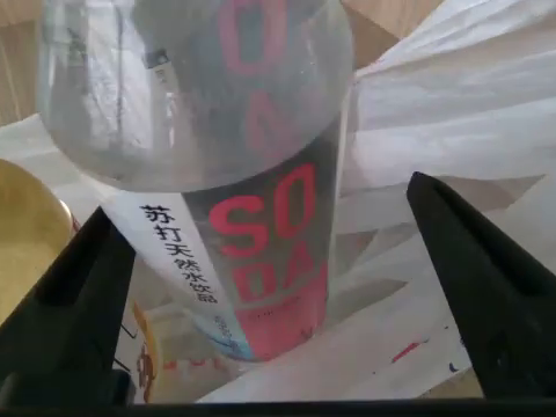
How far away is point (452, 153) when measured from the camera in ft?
0.72

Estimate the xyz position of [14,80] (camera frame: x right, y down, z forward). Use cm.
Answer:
(-24.4, -11.9, 32.9)

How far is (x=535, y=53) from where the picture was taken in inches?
7.10

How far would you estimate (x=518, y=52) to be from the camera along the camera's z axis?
185mm

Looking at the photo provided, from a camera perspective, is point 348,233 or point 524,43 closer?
point 524,43

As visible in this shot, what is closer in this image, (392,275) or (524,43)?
(524,43)

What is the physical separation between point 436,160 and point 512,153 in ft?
0.12

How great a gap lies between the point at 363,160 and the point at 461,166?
58mm

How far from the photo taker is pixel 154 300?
203 millimetres

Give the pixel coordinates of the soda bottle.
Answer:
[222,127]

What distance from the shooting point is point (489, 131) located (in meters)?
0.21

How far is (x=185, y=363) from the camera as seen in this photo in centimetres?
18.5

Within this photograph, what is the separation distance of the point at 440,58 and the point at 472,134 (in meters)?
0.04

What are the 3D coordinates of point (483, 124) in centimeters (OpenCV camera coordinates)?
(10.7, -4.4, 20.8)

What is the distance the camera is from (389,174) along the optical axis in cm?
24.3

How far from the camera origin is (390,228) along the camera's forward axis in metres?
0.23

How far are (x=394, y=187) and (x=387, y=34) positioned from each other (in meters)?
0.23
